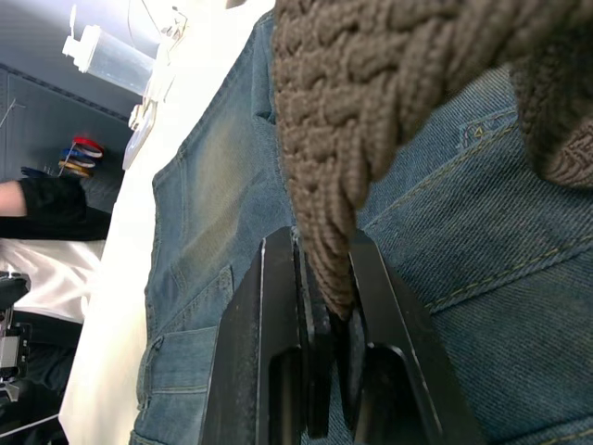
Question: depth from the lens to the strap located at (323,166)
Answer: It's 2.3 inches away.

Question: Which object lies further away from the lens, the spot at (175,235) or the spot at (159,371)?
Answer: The farther one is the spot at (175,235).

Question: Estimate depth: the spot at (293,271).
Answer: Approximately 2.7 inches.

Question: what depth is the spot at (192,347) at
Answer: Maybe 9.8 inches.

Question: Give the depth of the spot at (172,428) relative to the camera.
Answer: 9.3 inches from the camera.

